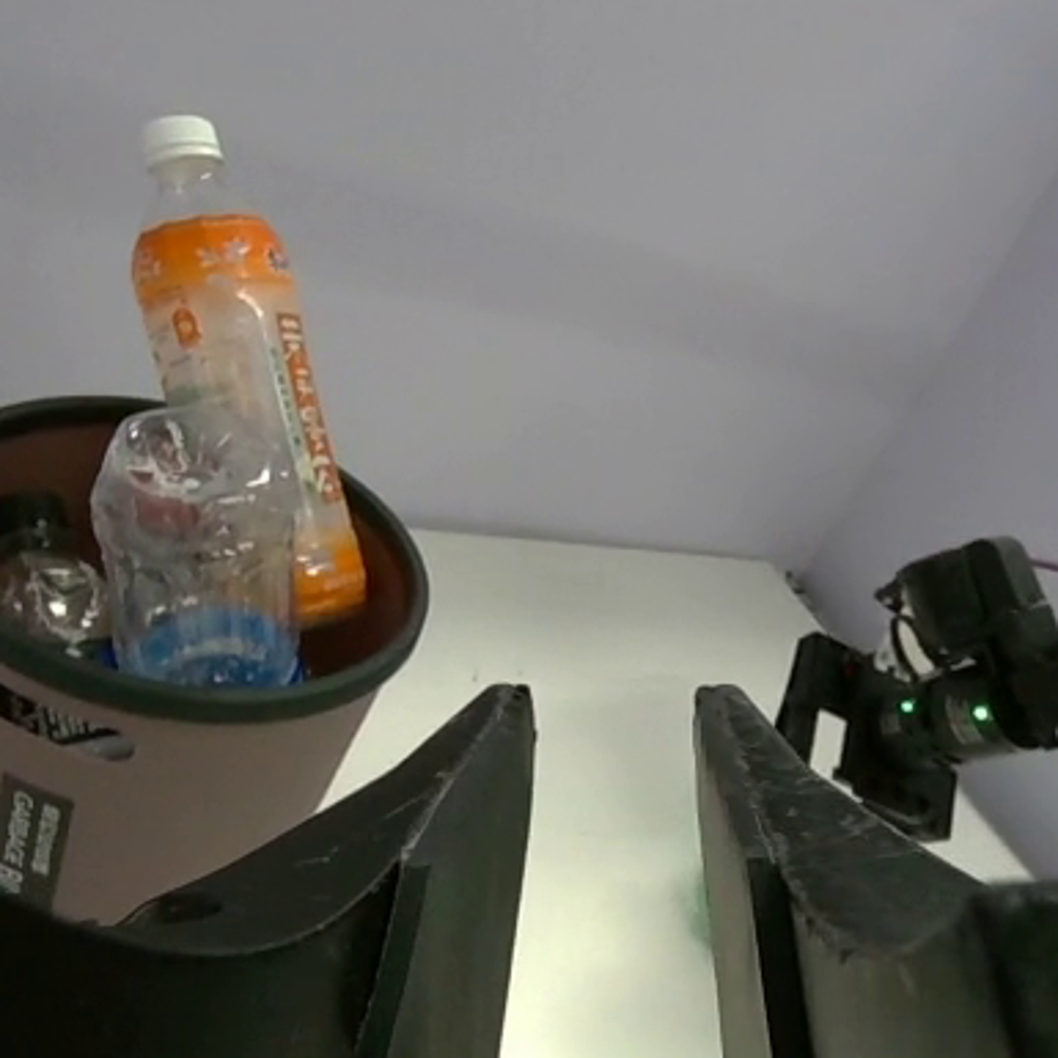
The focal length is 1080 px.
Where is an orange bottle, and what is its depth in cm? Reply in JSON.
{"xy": [218, 298], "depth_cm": 43.3}
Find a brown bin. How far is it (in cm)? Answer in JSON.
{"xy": [78, 784], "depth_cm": 37.4}
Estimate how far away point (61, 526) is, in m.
0.452
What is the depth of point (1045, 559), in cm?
101.4
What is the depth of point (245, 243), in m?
0.439
